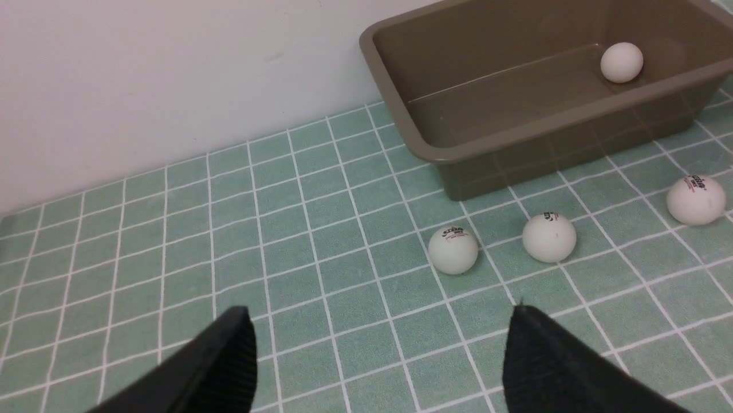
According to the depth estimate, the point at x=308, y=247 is 48.0 cm from the camera.
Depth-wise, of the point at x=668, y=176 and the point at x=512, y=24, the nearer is the point at x=668, y=176.
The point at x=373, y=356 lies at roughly 39.7 cm from the camera.
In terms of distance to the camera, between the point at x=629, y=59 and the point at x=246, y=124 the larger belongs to the point at x=246, y=124.
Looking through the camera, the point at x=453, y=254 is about 40.8 cm away.
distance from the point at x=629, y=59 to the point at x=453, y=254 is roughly 29.0 cm
